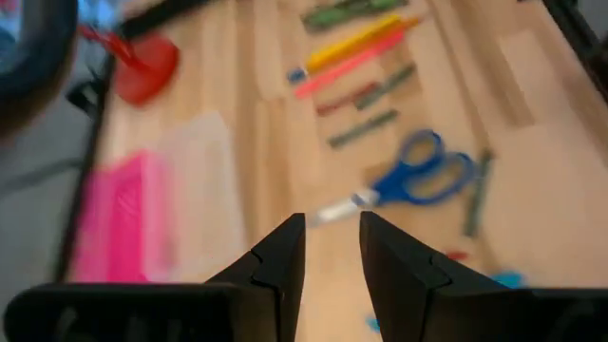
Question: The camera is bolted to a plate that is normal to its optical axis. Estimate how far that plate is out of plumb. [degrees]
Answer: 57

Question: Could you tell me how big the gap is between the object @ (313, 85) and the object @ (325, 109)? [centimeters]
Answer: 3.0

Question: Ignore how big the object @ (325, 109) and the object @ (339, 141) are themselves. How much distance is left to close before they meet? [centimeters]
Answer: 3.7

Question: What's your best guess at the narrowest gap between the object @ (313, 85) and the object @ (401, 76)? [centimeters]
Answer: 4.2

